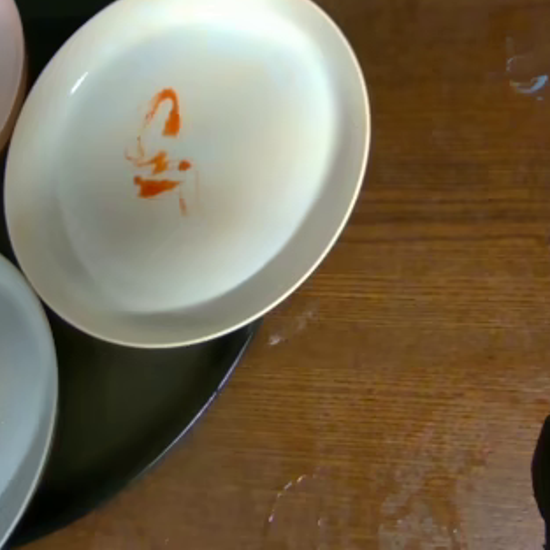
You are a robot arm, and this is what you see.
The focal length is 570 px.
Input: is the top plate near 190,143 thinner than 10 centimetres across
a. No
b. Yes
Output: a. No
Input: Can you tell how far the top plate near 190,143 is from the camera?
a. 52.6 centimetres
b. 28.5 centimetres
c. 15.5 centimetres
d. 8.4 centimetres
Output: b. 28.5 centimetres
